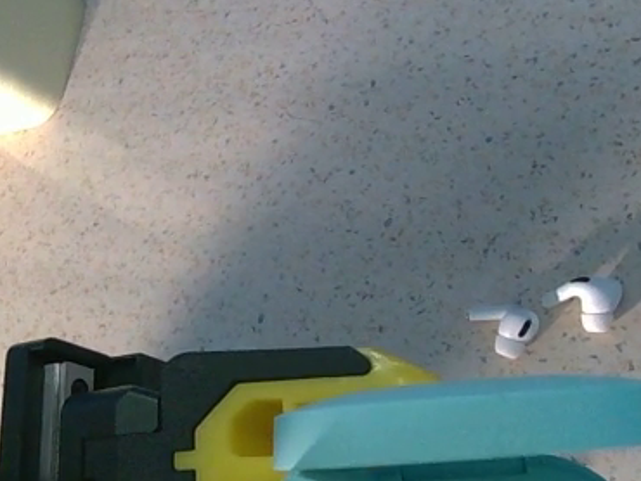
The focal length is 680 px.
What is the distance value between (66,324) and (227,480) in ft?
1.176

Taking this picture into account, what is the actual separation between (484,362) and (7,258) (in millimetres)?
367

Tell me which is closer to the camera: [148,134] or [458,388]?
[458,388]

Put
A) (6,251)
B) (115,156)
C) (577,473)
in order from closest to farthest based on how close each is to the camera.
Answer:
(577,473) < (115,156) < (6,251)

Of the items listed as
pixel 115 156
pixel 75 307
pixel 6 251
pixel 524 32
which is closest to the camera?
pixel 524 32

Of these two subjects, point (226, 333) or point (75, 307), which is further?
point (75, 307)

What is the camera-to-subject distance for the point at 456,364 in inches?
11.79

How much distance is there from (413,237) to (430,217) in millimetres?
13

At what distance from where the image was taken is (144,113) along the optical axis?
47.3cm

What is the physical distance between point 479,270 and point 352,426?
9.26 inches

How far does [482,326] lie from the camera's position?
11.80 inches

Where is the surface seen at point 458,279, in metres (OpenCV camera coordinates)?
(0.064, 0.018, 0.314)

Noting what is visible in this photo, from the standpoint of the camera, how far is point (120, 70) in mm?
503

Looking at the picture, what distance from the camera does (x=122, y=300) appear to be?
424 mm

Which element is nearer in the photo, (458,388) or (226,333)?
(458,388)

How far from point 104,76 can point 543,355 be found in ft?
1.247

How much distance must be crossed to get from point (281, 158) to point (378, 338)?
12.7 centimetres

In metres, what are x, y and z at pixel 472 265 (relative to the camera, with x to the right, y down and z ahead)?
(0.070, 0.012, 0.312)

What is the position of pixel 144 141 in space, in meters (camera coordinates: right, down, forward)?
(-0.118, -0.066, 0.463)

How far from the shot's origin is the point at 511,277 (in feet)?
0.987

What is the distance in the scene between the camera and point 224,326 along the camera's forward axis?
375mm

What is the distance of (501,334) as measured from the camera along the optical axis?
0.283 meters

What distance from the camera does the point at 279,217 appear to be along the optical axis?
381 millimetres
